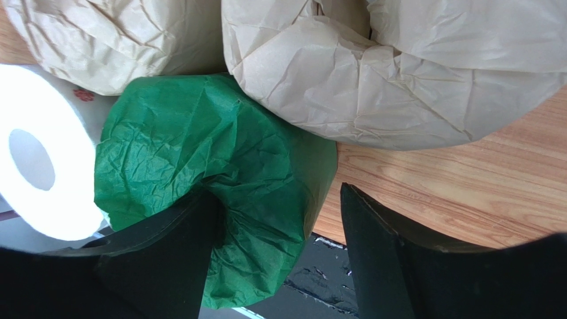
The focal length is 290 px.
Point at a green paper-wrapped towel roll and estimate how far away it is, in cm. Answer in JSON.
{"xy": [200, 146], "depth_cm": 10.6}
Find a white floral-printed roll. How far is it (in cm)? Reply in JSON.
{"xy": [40, 160], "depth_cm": 16.0}
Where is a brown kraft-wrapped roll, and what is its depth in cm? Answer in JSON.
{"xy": [399, 86], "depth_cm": 8.7}
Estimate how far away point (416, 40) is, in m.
0.08
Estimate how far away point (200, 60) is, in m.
0.13
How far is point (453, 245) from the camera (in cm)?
7.0
